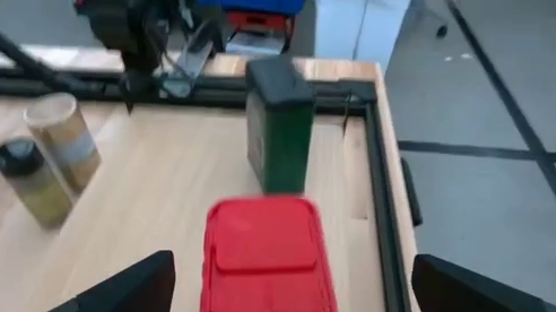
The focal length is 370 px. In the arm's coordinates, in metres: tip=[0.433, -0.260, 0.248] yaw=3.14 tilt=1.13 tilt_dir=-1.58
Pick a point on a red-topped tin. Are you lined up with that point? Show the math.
Red-topped tin: pixel (267, 294)
Where the gripper would land, going straight down: (289, 306)
Error right in the picture ≈ -0.008 m
Error up in the picture ≈ 0.005 m
Picture right, in the arm's axes = (cos(yaw), sin(yaw)) = (cos(3.14), sin(3.14)) = (-1.000, 0.002)
Picture up, in the arm's axes = (-sin(yaw), cos(yaw)) = (-0.002, -1.000)
Move = error right × picture right + error up × picture up = -0.008 × (-1.000, 0.002) + 0.005 × (-0.002, -1.000) = (0.008, -0.005) m
Goal = tip + move = (0.433, -0.260) + (0.008, -0.005) = (0.441, -0.265) m
Length of the move = √(0.008² + (-0.005)²) = 0.009 m
Lined up (within 0.02 m)? 0.009 < 0.02, so yes
